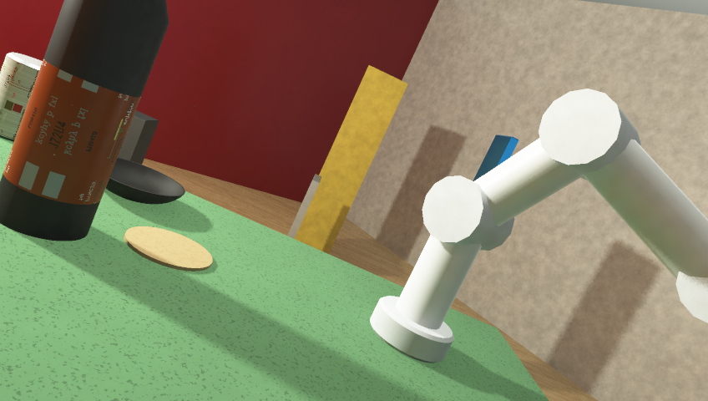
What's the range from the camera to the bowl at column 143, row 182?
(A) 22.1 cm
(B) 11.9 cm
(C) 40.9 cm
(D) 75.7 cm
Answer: D
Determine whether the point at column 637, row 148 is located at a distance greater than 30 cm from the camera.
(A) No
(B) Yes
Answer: B
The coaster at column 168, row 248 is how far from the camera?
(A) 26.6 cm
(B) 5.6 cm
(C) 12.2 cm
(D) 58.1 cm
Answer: D
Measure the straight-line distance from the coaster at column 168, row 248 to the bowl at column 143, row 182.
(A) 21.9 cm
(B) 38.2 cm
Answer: A
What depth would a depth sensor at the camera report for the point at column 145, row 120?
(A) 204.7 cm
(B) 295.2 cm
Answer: A
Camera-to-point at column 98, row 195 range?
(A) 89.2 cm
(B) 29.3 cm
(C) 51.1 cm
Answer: C
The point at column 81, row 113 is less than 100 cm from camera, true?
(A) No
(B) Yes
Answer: B
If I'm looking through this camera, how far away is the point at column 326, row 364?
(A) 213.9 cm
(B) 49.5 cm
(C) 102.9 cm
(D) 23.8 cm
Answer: B
